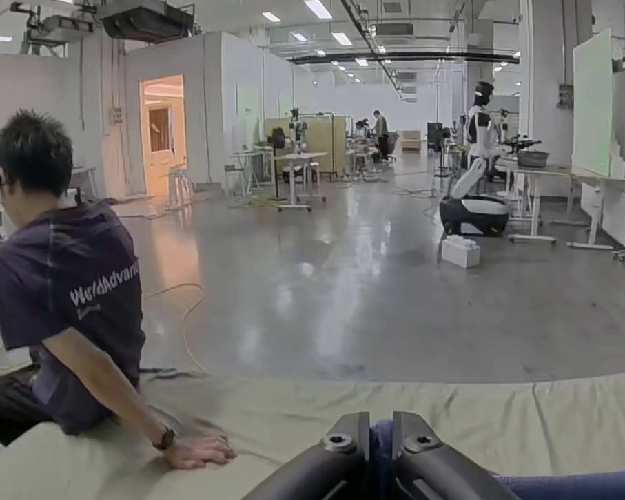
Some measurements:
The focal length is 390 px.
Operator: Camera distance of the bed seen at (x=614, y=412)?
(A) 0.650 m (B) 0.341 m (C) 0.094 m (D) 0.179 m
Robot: A
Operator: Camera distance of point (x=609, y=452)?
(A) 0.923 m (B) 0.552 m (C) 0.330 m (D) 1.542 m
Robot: B
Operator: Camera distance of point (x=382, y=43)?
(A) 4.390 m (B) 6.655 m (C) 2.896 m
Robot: B
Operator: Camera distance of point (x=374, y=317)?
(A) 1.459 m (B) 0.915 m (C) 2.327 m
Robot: C
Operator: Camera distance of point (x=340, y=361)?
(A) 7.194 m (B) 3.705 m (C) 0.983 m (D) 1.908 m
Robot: D
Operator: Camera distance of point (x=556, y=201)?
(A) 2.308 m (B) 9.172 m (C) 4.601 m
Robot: C
